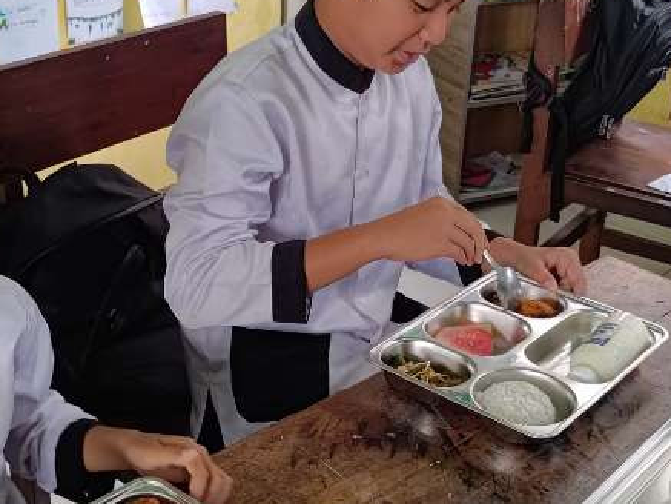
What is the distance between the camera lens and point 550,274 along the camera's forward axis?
1664mm

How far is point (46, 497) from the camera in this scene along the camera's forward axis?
5.55 feet

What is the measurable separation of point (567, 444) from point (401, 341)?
0.30 metres

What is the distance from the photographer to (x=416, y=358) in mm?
1509

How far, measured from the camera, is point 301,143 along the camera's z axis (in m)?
1.71

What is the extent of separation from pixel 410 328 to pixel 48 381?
527 millimetres

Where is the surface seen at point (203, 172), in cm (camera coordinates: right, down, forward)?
(-21, -12, 161)

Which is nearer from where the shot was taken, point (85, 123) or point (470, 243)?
point (470, 243)

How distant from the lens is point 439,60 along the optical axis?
13.6ft

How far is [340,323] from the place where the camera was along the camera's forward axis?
178 centimetres

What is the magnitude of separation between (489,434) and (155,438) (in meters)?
0.42

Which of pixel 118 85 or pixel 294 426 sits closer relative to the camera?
pixel 294 426

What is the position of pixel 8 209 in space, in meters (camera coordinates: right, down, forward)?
(-0.65, -0.08, 2.04)

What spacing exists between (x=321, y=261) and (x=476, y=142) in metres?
3.12

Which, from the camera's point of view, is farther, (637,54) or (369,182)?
(637,54)

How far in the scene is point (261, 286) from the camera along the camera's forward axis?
60.5 inches

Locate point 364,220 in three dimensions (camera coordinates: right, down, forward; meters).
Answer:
(0.05, -0.06, 1.86)

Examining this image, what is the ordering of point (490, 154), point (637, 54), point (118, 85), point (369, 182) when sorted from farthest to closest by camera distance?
point (490, 154) > point (637, 54) > point (118, 85) > point (369, 182)

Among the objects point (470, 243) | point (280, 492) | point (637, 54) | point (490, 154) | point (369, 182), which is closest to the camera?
point (280, 492)

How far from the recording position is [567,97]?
121 inches

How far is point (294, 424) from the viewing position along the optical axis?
134 centimetres

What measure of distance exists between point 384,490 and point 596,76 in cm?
210

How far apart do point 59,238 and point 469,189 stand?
257cm
